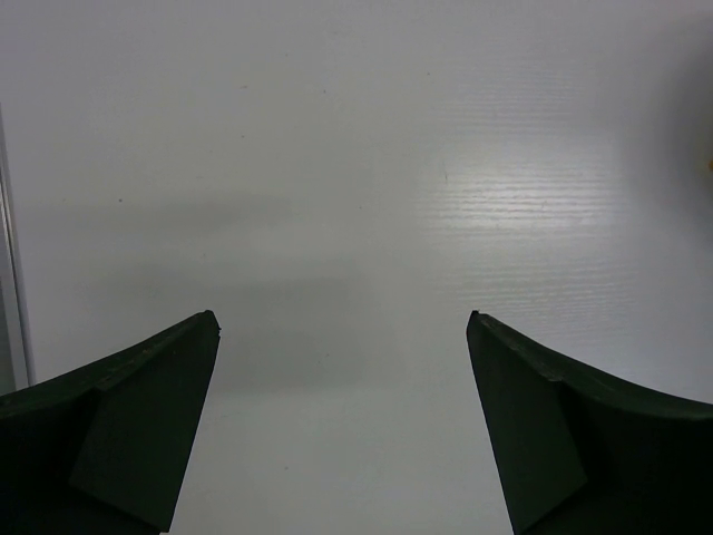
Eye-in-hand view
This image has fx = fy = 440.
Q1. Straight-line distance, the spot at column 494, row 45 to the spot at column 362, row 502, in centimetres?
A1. around 31.6 centimeters

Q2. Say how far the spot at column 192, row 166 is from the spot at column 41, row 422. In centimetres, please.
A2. around 23.9 centimeters

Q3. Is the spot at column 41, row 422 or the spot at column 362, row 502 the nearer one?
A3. the spot at column 41, row 422

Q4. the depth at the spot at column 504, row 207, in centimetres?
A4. around 28.1 centimeters

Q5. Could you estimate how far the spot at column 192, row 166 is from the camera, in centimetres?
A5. around 28.1 centimeters

